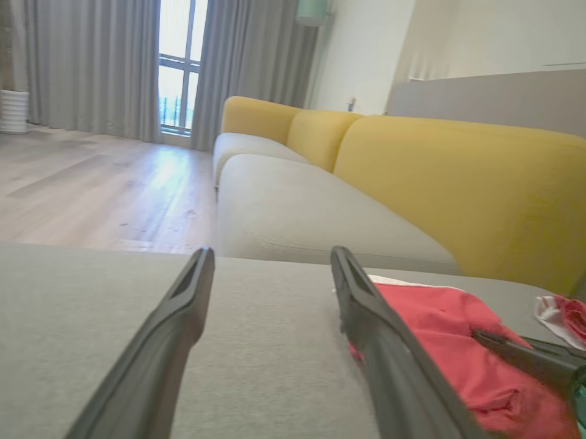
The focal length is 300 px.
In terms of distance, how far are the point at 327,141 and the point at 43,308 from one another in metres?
1.727

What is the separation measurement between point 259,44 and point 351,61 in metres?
1.367

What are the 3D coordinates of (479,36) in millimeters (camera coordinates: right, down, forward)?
(942, -927, 1578)

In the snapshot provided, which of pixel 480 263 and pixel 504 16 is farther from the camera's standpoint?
pixel 504 16

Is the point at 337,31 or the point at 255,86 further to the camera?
the point at 255,86

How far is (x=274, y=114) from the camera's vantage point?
2707mm

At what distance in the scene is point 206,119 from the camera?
11.251 feet

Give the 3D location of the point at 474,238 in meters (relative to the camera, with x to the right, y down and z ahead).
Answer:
(0.459, 0.048, 0.784)

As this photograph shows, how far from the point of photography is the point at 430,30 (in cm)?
177.3

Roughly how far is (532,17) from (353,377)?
5.669 feet

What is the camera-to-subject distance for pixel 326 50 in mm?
3106

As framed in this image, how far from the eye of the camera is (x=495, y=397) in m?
0.212

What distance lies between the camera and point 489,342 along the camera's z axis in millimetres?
264

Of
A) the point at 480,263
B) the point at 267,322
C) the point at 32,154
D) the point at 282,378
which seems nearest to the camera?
the point at 282,378

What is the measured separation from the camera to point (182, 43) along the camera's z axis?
3263 millimetres

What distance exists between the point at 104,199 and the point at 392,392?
174.3 cm

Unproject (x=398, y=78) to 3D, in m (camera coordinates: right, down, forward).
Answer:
(0.621, -0.832, 1.835)

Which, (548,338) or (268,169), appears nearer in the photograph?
(548,338)

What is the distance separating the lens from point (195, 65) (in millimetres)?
3357

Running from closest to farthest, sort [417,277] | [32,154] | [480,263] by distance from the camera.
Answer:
[417,277], [480,263], [32,154]

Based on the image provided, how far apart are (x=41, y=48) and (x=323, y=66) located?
2853mm

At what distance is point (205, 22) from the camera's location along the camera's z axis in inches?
123.26

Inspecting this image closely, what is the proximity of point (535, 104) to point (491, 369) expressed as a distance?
3.612 feet
